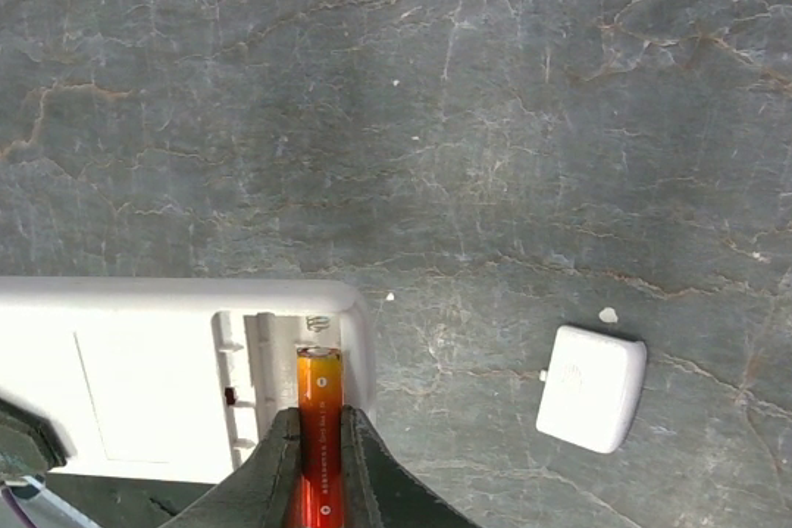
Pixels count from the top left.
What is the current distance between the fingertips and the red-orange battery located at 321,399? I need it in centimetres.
1.1 cm
